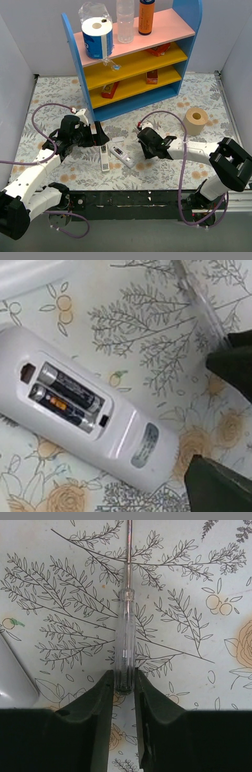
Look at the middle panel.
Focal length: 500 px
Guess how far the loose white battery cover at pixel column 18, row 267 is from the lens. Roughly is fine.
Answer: 26 centimeters
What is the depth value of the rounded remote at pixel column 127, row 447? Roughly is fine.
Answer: 29 centimeters
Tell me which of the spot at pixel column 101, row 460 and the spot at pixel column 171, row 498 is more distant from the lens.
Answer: the spot at pixel column 171, row 498
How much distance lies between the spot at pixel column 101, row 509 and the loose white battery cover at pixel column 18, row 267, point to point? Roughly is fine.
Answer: 16 centimeters
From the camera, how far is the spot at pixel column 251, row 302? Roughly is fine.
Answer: 39 centimeters
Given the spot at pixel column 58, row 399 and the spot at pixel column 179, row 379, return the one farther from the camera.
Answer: the spot at pixel column 179, row 379
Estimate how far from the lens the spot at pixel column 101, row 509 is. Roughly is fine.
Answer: 31 centimeters
